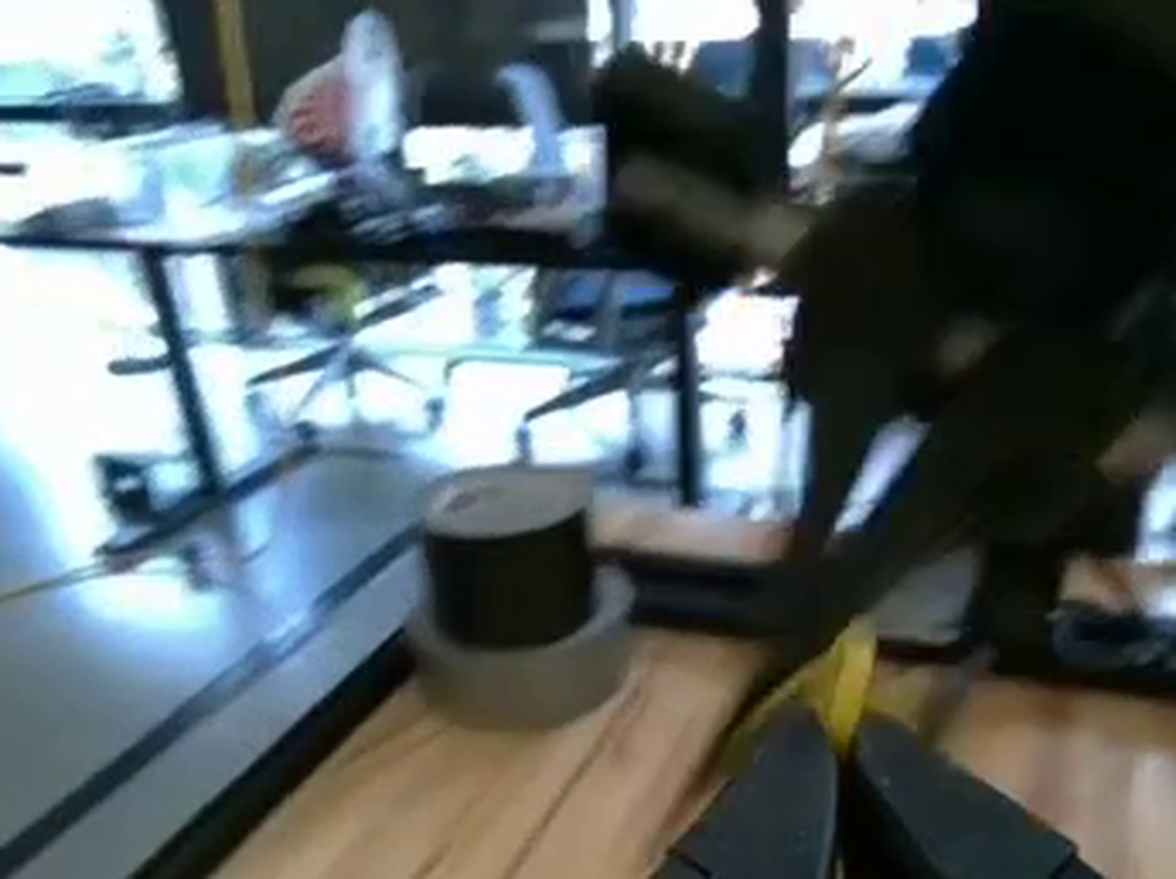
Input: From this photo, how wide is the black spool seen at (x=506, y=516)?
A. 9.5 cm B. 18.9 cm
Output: A
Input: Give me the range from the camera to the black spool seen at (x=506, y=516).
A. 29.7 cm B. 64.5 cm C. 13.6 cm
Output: B
